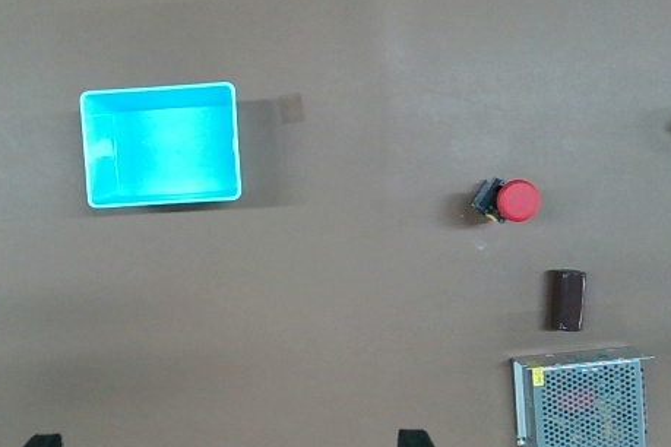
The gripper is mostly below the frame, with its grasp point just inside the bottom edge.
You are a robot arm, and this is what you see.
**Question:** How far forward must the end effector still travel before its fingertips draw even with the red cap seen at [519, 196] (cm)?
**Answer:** approximately 36 cm

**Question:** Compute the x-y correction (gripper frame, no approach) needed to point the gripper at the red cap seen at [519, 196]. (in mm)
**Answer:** right: 237 mm / up: 63 mm

